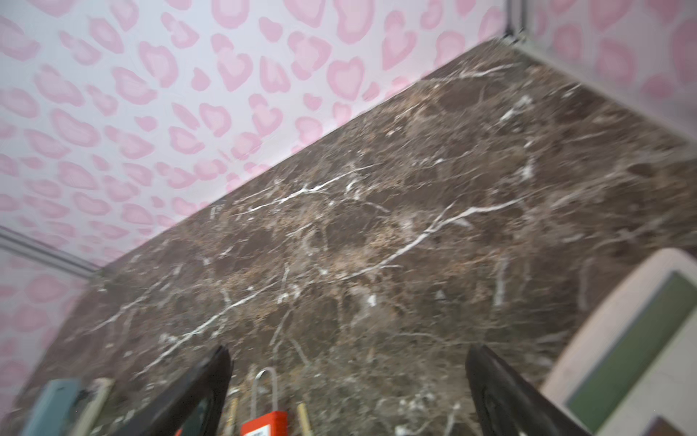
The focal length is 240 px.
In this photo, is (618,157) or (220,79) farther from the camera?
(220,79)

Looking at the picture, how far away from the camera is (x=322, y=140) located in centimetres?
48.9

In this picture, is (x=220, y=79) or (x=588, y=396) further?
(x=220, y=79)

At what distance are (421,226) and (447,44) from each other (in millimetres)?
359

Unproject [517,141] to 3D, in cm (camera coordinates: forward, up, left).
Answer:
(27.7, 8.3, -19.4)

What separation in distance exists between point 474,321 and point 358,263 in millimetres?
131

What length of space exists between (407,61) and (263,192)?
0.362 m

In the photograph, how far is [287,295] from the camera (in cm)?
31.5

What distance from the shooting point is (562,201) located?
0.222 meters

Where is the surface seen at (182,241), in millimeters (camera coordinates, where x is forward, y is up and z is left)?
(544, -47, 367)

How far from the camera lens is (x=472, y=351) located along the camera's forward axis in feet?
0.301

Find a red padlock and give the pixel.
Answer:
[265,422]

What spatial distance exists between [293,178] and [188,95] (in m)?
0.241

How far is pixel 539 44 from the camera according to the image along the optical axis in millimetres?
403

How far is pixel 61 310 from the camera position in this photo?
2.184ft

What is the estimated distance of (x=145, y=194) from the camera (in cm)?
59.1

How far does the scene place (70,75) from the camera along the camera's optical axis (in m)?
0.415

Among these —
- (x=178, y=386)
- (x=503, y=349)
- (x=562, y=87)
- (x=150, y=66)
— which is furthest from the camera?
(x=150, y=66)
